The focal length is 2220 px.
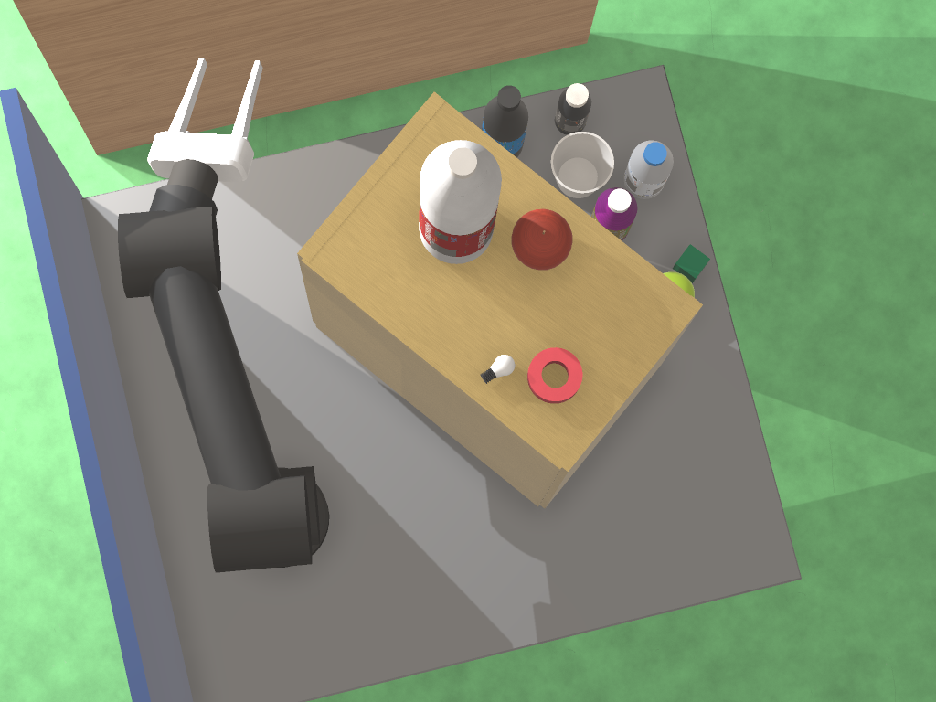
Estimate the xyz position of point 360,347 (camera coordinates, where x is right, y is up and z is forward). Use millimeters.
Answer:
(-140, 4, 2904)

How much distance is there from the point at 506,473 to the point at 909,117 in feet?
4.175

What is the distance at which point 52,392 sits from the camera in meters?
3.720

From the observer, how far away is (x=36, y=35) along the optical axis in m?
3.137

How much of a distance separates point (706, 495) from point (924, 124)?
1108 mm

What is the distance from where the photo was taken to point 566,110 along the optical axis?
3.007 metres

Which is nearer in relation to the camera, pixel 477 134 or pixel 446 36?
pixel 477 134

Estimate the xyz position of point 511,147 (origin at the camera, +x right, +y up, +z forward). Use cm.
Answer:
(5.9, 27.6, 301.3)

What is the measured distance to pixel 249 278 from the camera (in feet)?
10.029

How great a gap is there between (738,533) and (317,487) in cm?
57.3

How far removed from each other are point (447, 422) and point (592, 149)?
43.9 cm

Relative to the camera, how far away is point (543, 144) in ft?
10.169

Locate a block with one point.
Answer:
[691,263]

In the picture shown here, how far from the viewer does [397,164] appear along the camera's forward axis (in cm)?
263.4

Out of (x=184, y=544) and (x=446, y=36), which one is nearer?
(x=184, y=544)

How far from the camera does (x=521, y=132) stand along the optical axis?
295.9 cm

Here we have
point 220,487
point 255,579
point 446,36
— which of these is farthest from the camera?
point 446,36

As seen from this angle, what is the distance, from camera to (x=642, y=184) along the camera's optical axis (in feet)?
9.892
